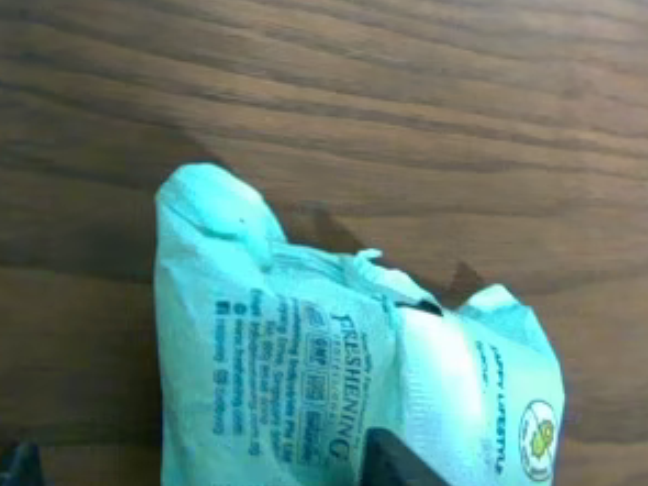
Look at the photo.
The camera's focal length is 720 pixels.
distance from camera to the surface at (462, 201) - 6 inches
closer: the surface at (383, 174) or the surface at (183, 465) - the surface at (183, 465)
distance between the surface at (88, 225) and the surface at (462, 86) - 4 inches
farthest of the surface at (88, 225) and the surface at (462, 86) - the surface at (462, 86)
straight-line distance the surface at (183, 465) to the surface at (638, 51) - 7 inches
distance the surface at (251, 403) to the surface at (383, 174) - 3 inches
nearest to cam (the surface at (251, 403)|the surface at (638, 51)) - the surface at (251, 403)
